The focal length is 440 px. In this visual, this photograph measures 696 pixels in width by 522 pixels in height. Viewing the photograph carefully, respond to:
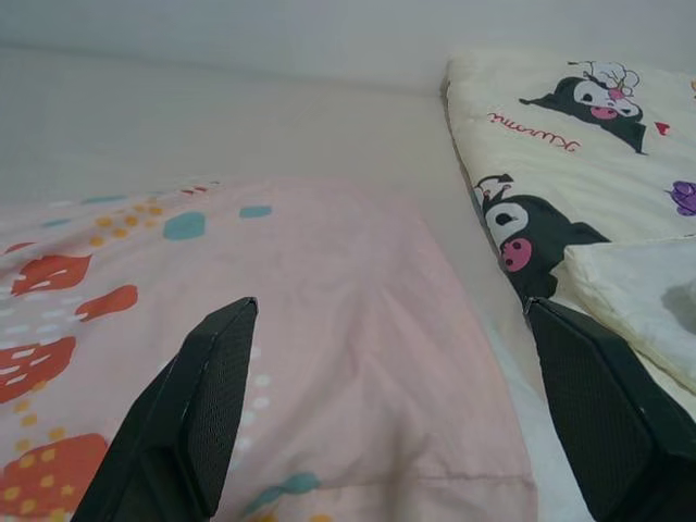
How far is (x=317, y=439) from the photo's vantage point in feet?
0.669

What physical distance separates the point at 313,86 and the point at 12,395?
80.7 centimetres

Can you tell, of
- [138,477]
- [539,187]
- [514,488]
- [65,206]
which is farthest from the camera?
[539,187]

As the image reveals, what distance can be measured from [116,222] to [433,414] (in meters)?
0.231

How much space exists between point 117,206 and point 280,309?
15.3cm

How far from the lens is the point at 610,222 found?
558 millimetres

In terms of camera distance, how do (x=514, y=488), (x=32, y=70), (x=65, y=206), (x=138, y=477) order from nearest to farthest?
(x=138, y=477) → (x=514, y=488) → (x=65, y=206) → (x=32, y=70)

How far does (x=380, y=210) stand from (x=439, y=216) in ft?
0.900

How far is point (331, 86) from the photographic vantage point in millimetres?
892

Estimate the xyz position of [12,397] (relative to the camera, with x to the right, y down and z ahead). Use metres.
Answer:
(-0.148, 0.063, 0.188)

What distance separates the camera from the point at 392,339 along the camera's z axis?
0.253 m

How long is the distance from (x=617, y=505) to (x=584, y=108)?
2.887ft

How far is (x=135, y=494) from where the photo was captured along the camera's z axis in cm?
6.1

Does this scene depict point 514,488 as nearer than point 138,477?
No

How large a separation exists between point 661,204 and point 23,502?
730 mm

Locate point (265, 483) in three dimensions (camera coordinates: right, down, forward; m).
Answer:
(-0.037, 0.102, 0.191)

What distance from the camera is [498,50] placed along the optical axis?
86.3 cm

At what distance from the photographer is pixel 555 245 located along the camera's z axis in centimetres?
50.6

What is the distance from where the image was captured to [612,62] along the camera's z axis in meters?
0.860

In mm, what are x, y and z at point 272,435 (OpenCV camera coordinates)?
(-36, 85, 202)

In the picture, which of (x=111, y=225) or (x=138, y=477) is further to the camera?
(x=111, y=225)

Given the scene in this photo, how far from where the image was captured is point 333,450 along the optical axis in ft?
0.665

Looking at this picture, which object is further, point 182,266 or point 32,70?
point 32,70
